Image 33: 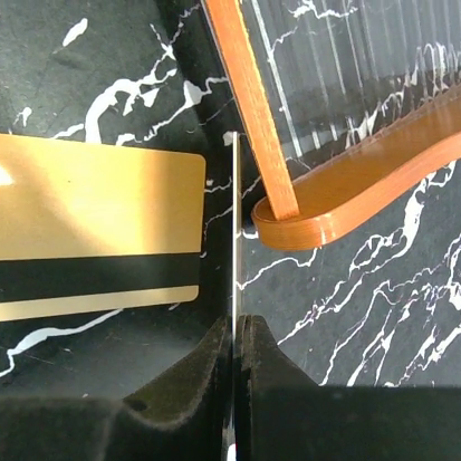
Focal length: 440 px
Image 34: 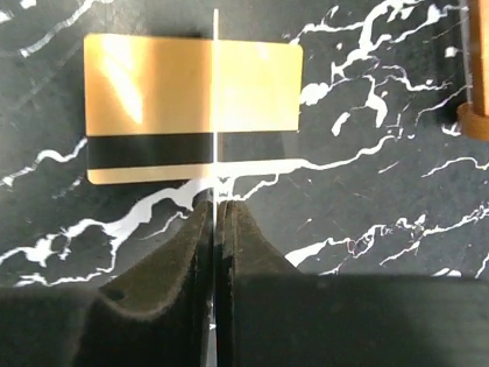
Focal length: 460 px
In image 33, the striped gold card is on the left.
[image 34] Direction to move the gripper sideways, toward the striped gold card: left.
